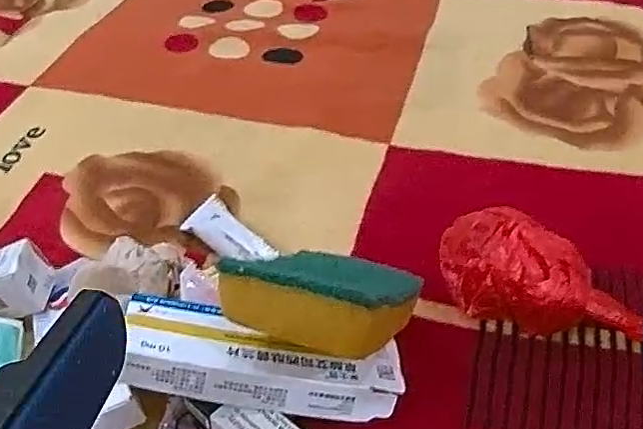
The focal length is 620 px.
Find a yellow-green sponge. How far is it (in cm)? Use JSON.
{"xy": [317, 297], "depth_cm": 22.1}
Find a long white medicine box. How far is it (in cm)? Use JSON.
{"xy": [262, 362], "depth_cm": 24.6}
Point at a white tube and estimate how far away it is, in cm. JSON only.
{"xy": [227, 227], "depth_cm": 34.8}
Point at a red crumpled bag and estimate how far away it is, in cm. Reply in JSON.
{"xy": [511, 272], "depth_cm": 28.3}
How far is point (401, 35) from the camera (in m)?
0.547
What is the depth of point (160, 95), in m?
0.482
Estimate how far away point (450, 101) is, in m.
0.467
